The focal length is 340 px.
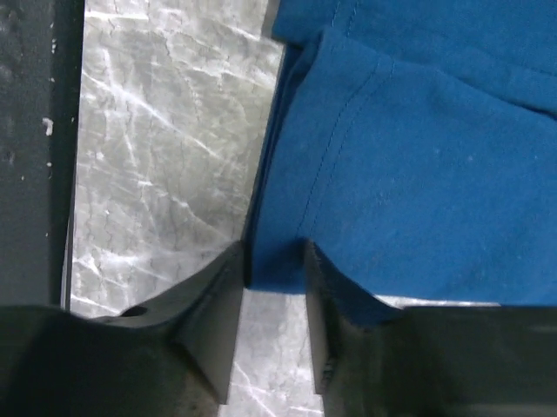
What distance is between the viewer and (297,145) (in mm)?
131

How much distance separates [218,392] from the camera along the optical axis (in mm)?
94

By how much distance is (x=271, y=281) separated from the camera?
0.156 meters

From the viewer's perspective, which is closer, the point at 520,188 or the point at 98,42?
the point at 98,42

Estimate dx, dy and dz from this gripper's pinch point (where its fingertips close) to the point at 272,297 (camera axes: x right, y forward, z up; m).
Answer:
(-0.001, 0.017, -0.026)

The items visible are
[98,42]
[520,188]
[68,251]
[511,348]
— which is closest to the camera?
[511,348]

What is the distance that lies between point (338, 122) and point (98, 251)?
0.358 feet

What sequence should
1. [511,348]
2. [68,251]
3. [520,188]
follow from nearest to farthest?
1. [511,348]
2. [68,251]
3. [520,188]

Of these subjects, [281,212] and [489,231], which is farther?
[489,231]

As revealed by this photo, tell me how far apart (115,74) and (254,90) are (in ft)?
0.156

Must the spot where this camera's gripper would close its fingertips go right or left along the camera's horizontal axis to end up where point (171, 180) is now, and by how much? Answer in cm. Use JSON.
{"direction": "left", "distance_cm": 3.9}

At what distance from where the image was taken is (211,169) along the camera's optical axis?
13.5 cm

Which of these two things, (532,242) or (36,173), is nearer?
(36,173)

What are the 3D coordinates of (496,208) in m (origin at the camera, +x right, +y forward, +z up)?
(0.101, 0.162, -0.001)

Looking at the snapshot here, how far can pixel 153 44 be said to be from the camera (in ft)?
0.372

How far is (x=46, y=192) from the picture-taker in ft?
0.408

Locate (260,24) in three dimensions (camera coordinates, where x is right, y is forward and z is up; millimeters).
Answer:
(-9, 118, 63)

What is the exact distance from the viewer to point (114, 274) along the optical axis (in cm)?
14.4

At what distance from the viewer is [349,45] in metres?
0.113

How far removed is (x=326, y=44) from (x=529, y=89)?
0.090 m

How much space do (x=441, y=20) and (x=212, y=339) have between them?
13.2 cm

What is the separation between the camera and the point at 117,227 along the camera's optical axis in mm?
136

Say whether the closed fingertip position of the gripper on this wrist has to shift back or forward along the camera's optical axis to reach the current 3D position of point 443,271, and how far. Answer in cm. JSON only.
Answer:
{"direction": "forward", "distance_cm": 2.4}

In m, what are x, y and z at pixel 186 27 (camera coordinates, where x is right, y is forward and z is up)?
(-0.033, 0.113, 0.060)

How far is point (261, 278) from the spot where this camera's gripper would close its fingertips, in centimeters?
1.6

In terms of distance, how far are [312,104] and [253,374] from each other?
0.145 meters

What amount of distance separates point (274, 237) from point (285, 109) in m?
0.053
